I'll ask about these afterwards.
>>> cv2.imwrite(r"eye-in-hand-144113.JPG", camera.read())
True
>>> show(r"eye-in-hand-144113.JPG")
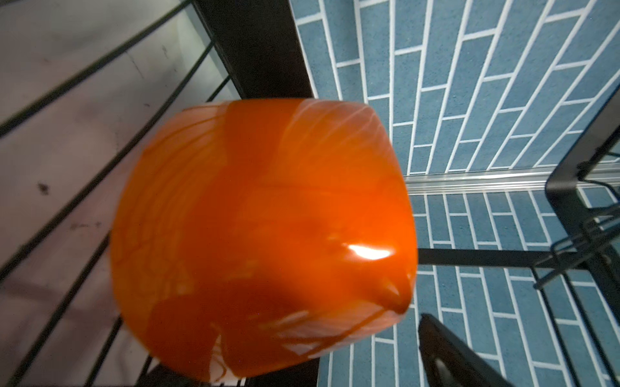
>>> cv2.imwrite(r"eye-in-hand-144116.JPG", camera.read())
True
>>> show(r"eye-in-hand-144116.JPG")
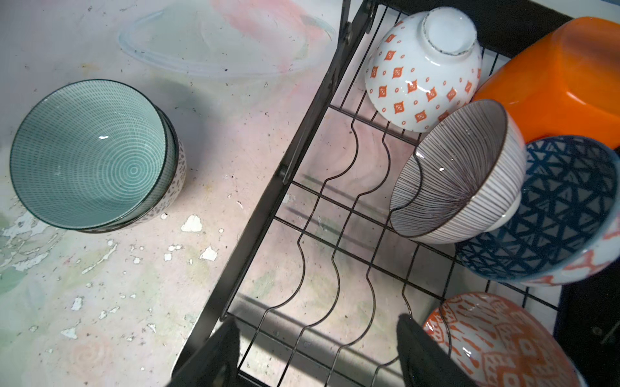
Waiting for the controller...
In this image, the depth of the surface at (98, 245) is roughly 22.5 cm.
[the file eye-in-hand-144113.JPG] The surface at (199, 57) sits 14.2 cm from the camera.
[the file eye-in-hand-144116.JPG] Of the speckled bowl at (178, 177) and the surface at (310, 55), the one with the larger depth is the surface at (310, 55).
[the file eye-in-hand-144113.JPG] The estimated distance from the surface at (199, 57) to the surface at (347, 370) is 49.5 cm.
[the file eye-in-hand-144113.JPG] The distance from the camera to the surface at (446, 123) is 38.9 cm.
